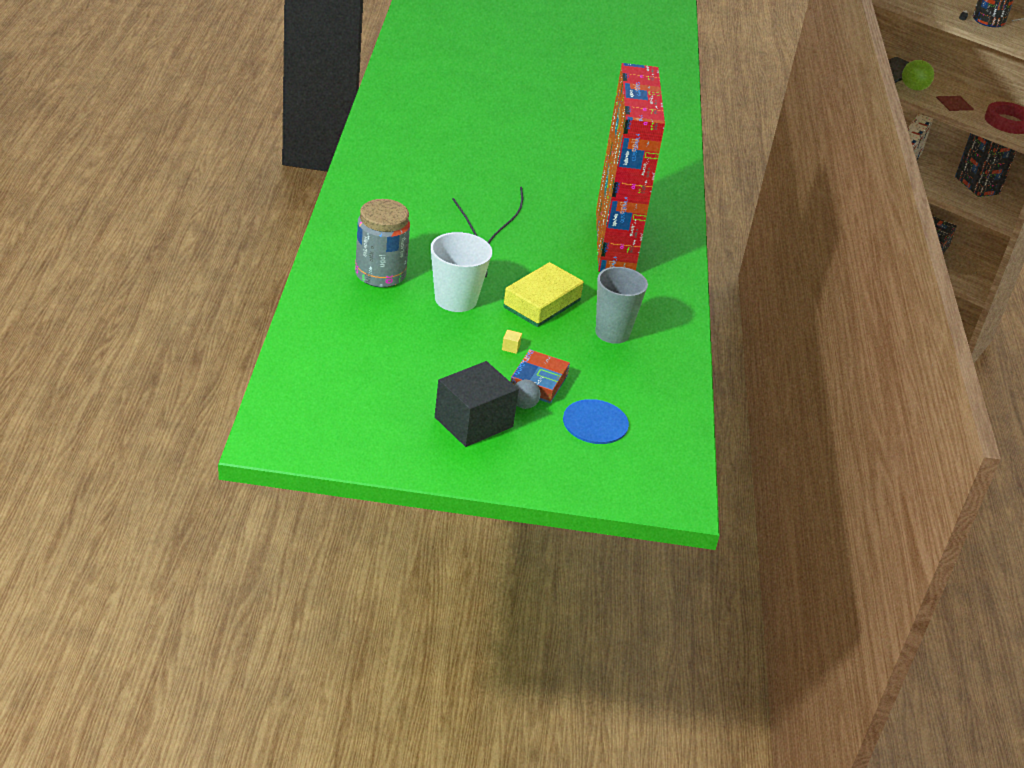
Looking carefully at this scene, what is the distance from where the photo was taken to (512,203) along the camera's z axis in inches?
93.45

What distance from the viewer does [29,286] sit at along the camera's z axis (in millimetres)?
3409

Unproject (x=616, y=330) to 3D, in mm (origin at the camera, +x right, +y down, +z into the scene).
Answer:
(153, -78, 2080)

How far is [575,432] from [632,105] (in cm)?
52.1

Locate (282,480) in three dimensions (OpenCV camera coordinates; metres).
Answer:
(-0.292, 0.123, 1.812)

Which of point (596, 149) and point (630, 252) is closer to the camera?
point (630, 252)

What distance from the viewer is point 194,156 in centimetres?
395.8

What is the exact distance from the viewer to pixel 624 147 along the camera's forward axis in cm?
210.4

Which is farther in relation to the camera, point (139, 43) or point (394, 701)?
point (139, 43)

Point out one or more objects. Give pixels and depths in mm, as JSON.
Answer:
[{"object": "box", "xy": [629, 166], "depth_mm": 2123}, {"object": "sponge", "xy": [543, 294], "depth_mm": 2112}]

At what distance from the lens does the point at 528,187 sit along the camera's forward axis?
242.0cm

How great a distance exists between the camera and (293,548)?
283.7 centimetres

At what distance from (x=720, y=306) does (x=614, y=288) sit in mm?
1619

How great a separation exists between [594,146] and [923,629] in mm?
1092

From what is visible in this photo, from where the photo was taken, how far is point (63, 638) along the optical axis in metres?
2.597

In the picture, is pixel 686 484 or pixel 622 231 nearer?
pixel 686 484

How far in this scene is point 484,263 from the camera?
206.5 centimetres

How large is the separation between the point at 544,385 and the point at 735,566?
1124 millimetres
